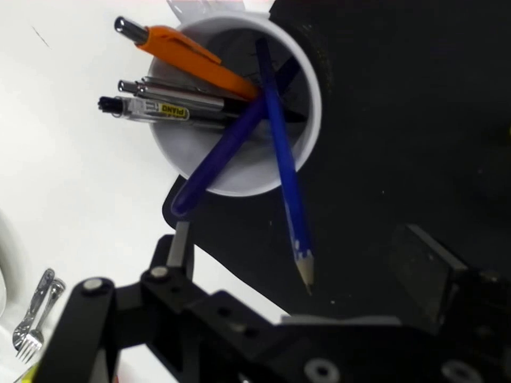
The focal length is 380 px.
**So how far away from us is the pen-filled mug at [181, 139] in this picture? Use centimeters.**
roughly 21 centimeters

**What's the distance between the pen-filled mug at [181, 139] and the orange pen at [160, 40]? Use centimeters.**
roughly 6 centimeters

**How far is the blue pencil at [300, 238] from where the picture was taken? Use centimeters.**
roughly 16 centimeters

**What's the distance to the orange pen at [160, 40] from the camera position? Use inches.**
roughly 6 inches

